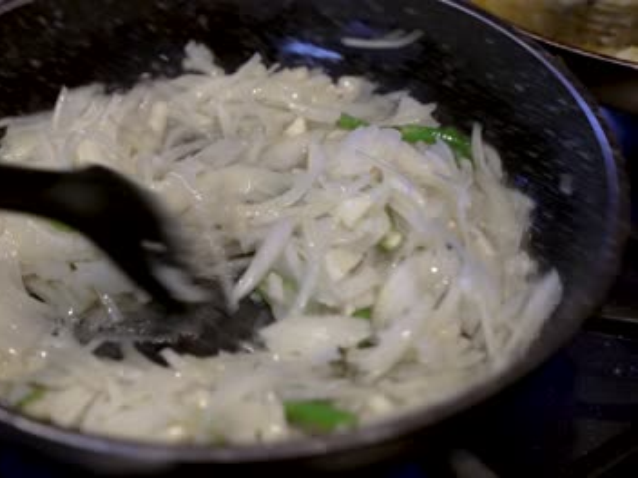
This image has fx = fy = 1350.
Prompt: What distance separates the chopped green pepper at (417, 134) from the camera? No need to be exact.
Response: Depth: 0.50 metres.

